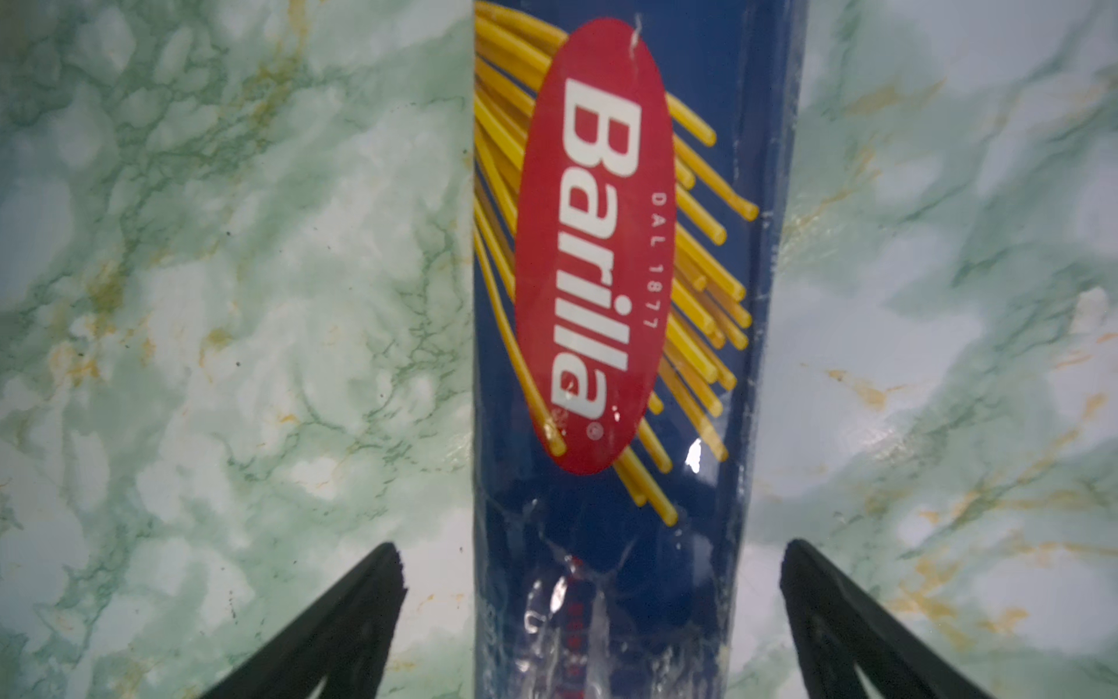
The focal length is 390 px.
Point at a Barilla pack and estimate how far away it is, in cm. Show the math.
Position in the image: (634, 103)
Edge pixels: (476, 348), (759, 350)
Span in the image = sqrt((759 - 476)**2 + (350 - 348)**2) = 283 px
True span ~ 5.9 cm
Depth = focal length * true span / span in the image = 390 * 5.9 / 283 = 8.1 cm
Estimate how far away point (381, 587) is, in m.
0.09
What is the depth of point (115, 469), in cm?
17.2
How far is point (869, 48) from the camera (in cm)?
9.8
